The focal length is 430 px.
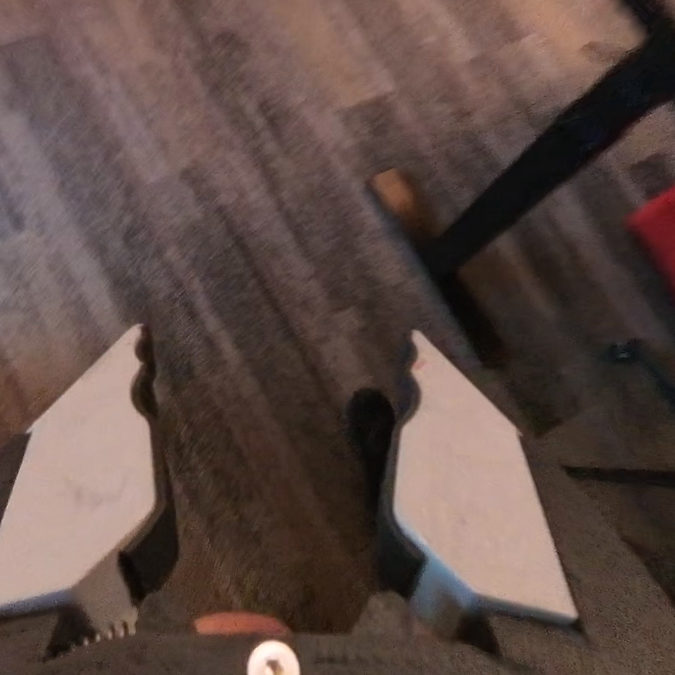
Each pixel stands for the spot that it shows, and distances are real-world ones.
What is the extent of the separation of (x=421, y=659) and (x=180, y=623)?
0.03 meters

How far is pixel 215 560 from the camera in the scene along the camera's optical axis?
0.84 metres

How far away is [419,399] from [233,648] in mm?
66

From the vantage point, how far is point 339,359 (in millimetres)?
1045

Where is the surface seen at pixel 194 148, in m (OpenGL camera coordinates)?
(-0.378, 0.475, -1.099)

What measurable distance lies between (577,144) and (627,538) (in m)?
0.93

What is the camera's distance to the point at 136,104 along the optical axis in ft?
3.57

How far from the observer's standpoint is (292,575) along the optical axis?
88.0 centimetres

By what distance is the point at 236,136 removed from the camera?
1141 millimetres

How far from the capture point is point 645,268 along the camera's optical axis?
136.9cm

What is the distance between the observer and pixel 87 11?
3.681 ft

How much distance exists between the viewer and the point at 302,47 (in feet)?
4.19

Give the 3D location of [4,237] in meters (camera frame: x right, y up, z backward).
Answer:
(-0.767, 0.225, -0.904)

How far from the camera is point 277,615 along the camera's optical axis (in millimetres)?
849

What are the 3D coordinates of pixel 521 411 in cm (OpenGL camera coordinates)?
(43.4, -19.2, -113.8)
